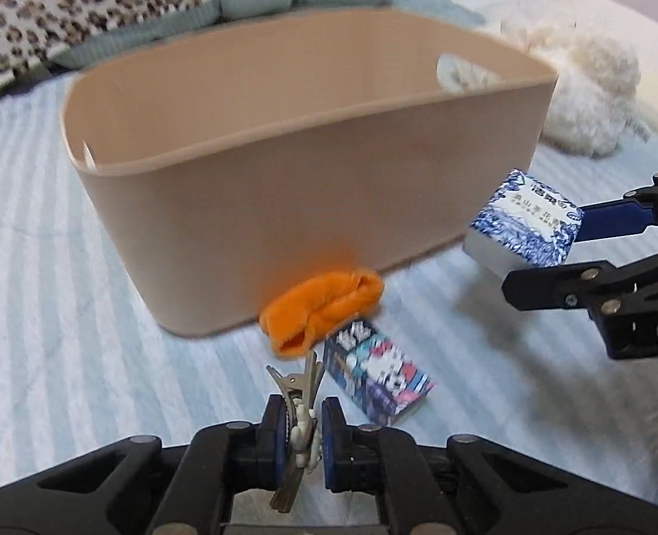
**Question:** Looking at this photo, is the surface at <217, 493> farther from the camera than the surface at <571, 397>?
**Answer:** no

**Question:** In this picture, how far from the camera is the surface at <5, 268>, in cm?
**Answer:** 25.6 centimetres

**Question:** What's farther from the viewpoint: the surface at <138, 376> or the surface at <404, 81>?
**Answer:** the surface at <404, 81>

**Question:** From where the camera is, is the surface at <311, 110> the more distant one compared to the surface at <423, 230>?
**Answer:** yes

